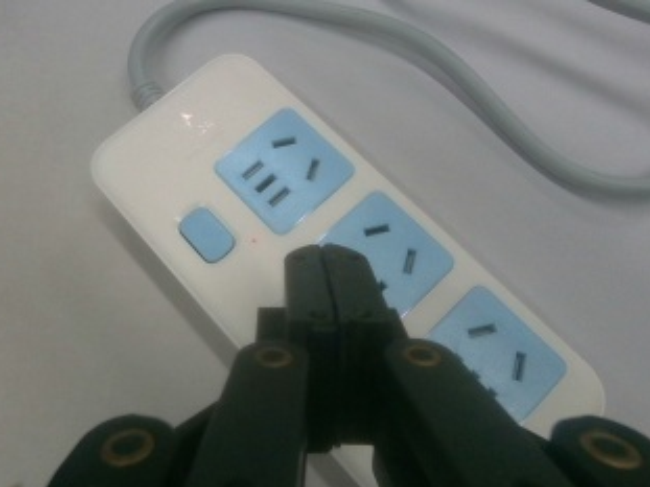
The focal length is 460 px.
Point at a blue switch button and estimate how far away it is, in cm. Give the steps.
Position in the image: (205, 235)
Endpoints: (188, 215), (226, 253)
Span in the image = √((226 - 188)² + (253 - 215)²) = 54 px
True span ≈ 1.8 cm
Depth = focal length × true span / span in the image = 460 × 1.8 / 54 = 15.3 cm
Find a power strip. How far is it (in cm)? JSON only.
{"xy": [237, 182], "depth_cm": 14.7}
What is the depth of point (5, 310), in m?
0.167
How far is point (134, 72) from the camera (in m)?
0.186
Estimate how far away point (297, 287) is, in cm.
9.0
